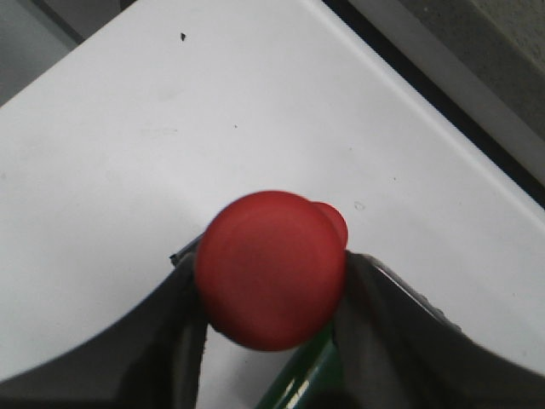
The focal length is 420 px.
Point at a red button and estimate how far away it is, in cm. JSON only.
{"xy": [269, 263], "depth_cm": 10.2}
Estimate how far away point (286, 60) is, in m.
0.34
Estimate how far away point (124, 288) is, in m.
0.28
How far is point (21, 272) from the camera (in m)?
0.26
